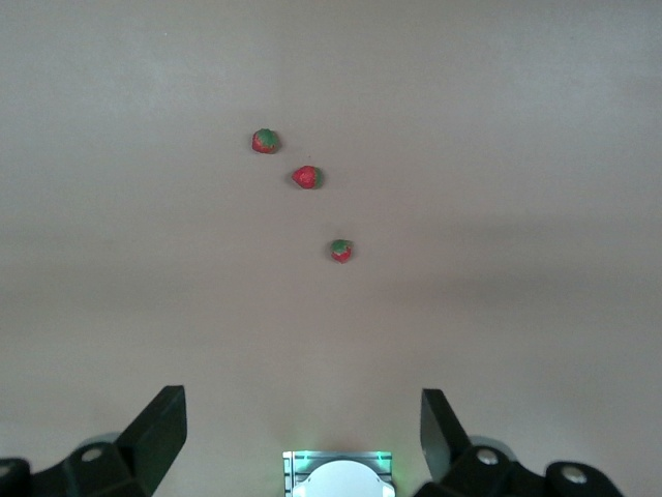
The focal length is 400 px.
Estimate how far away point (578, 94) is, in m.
0.54
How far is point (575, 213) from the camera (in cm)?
59.0
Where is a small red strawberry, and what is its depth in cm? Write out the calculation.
Position in the image: (265, 140)
Endpoints: (252, 141), (278, 141)
Size in the image = 278 - 252 = 26 px
Actual size ≈ 3.5 cm
Depth = focal length × actual size / size in the image = 400 × 3.5 / 26 = 53.8 cm
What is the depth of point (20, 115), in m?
0.56
